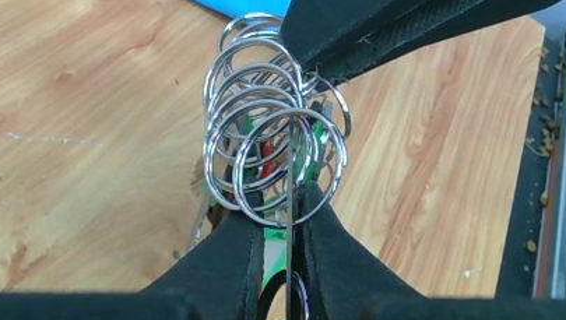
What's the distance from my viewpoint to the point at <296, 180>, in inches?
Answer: The point at <296, 180> sits about 5.0 inches away.
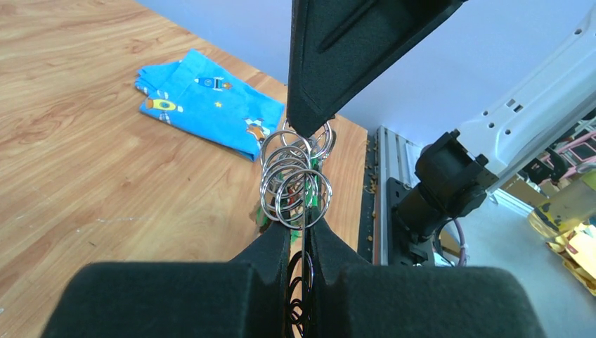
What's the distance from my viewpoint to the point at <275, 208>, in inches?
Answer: The point at <275, 208> sits about 4.8 inches away.
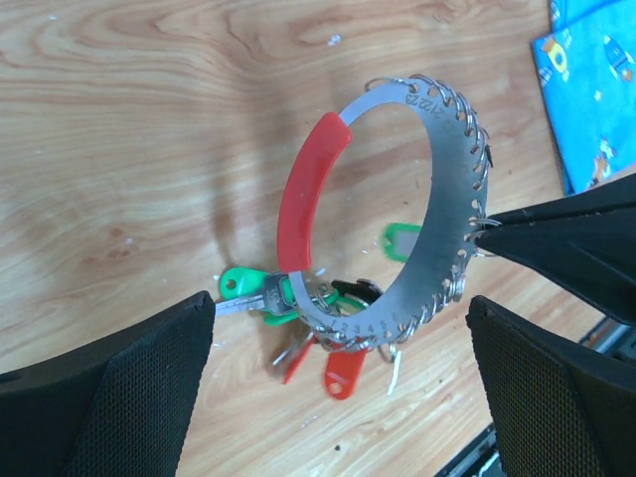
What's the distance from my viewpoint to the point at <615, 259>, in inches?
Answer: The point at <615, 259> sits about 6.7 inches away.
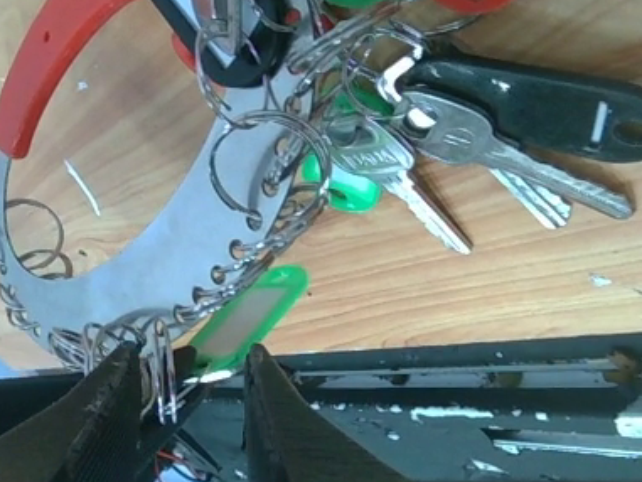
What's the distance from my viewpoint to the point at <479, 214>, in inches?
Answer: The point at <479, 214> sits about 7.2 inches away.
